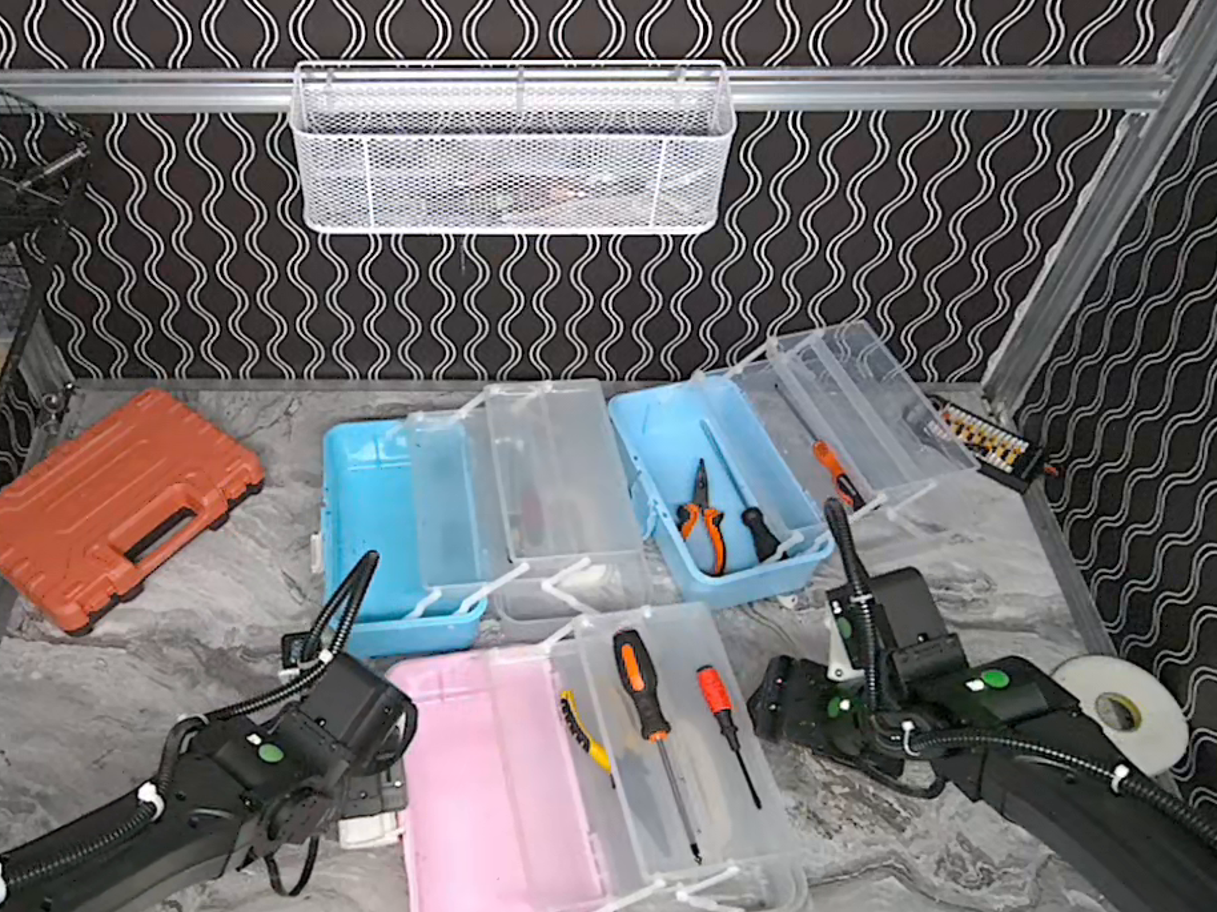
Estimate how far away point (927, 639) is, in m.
0.653
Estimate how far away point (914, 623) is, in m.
0.656
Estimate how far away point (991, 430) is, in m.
1.170
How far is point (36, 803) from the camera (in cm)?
90.3
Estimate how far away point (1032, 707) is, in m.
0.580
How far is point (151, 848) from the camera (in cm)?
52.5
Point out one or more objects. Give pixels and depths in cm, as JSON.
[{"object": "red plastic tool case", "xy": [81, 530], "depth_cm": 102.8}, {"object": "black handled screwdriver", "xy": [764, 542], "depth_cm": 104.1}, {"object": "white wire mesh basket", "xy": [370, 145], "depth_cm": 86.9}, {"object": "orange handled pliers", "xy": [703, 507], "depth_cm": 109.5}, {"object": "orange screwdriver in tray", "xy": [827, 457], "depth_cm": 103.5}, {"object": "screwdriver bit holder box", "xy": [1001, 450], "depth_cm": 113.7}]
